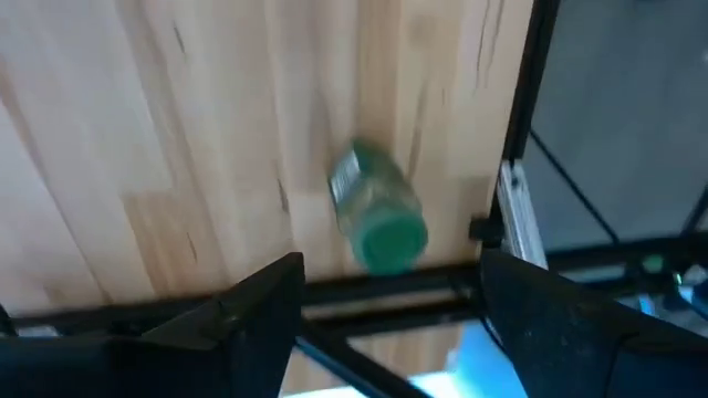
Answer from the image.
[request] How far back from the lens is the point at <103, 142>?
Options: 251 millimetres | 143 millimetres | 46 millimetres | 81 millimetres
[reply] 251 millimetres
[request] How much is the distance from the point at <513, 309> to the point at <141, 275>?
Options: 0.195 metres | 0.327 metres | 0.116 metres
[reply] 0.327 metres
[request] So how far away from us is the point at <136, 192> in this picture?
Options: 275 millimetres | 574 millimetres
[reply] 275 millimetres
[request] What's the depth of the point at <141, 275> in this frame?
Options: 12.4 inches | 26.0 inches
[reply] 12.4 inches
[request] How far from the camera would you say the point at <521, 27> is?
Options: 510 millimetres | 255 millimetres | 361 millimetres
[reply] 255 millimetres
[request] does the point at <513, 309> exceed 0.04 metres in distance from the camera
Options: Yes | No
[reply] Yes
